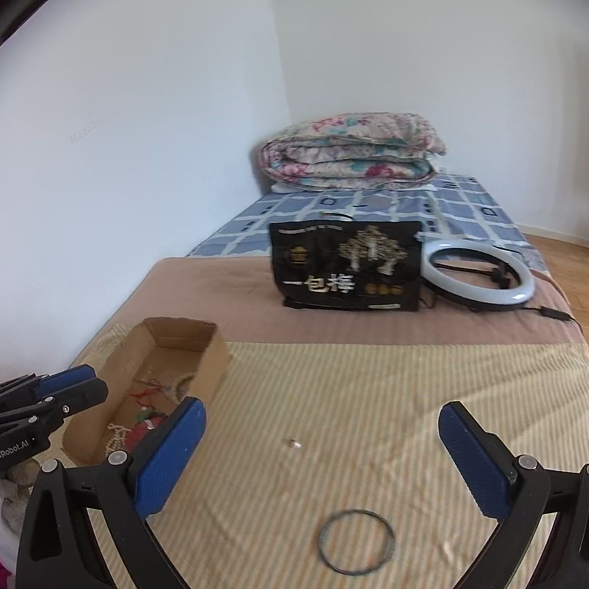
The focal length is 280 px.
Along the camera's depth axis, the striped cloth seen at (242, 516) relative to the box seen at (163, 349) is closer.
The box seen at (163, 349) is placed, relative to the black snack bag seen at (326, 265), to the left in this shot.
the on-screen vertical direction for getting the box seen at (163, 349) to the striped cloth seen at (242, 516) is down
the depth move for the striped cloth seen at (242, 516) to reach the black snack bag seen at (326, 265), relative to the camera, is farther
The vertical direction in the picture that takes the black snack bag seen at (326, 265) to the striped cloth seen at (242, 516) is down.
